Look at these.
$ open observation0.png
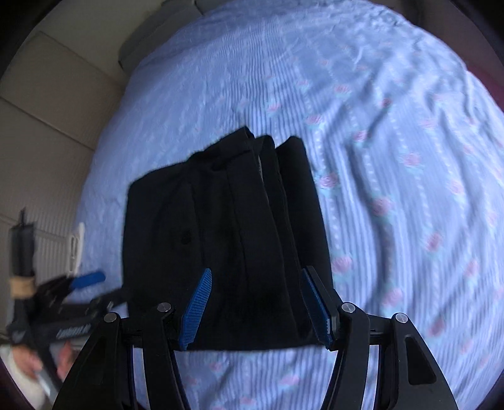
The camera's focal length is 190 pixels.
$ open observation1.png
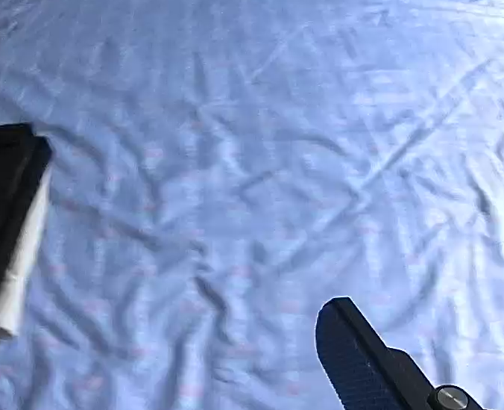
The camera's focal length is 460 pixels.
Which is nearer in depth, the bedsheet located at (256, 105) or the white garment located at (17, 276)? The white garment
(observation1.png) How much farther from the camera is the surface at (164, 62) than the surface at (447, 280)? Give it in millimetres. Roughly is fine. ~175 mm
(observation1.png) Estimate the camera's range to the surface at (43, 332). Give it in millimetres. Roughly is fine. ~427 mm
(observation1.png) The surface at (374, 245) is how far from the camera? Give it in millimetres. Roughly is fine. ~523 mm
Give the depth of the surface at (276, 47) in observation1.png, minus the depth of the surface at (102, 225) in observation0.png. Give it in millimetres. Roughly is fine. 264 mm
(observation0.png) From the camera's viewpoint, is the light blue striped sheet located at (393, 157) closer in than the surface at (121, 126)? Yes
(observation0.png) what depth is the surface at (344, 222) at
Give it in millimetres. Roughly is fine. ~177 mm
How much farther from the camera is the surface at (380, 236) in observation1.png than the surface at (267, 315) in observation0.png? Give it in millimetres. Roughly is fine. 358 mm
